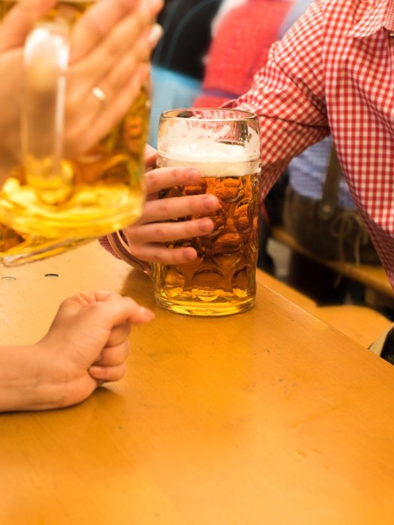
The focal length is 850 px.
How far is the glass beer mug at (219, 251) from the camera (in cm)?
111.9
